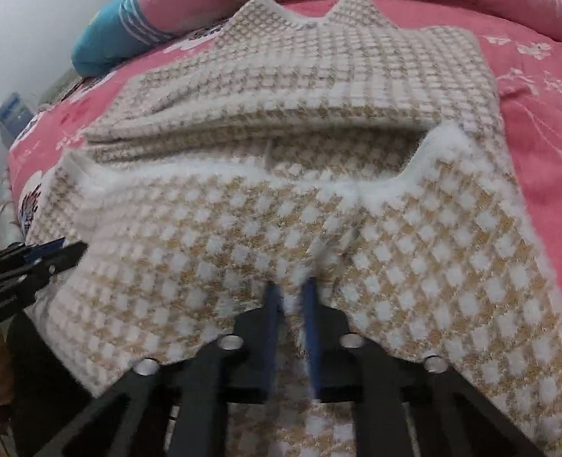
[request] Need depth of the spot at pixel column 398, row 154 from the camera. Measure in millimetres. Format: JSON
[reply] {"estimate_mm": 148}
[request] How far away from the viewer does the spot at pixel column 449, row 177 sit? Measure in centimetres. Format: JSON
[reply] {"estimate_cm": 11.0}
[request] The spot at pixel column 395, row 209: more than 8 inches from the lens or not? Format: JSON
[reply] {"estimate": false}
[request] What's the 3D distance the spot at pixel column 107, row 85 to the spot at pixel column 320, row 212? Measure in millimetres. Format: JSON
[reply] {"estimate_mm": 712}
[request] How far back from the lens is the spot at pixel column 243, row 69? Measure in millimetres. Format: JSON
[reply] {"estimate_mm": 193}
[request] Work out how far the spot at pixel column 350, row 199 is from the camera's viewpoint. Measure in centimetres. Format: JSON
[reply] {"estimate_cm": 13.2}
